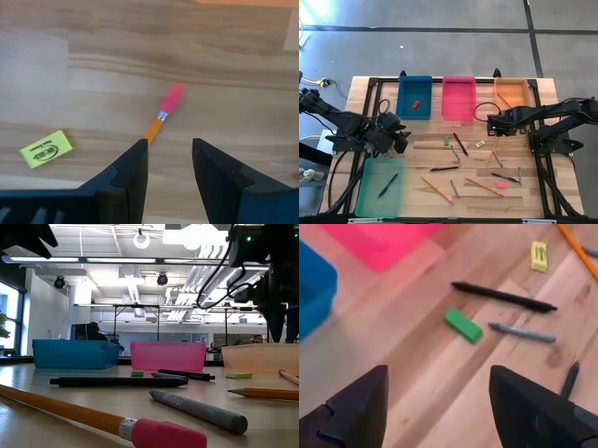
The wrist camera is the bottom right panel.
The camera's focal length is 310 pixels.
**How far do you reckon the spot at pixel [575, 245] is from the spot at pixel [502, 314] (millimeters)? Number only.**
187

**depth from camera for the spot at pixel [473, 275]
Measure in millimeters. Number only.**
415

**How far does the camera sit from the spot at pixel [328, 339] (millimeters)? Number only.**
325

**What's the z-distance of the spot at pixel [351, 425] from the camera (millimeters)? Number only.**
63

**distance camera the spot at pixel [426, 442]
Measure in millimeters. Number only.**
311

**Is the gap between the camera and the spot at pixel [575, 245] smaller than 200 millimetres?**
no

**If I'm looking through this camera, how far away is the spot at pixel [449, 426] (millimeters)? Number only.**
324

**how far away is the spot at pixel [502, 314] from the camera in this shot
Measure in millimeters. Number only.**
401

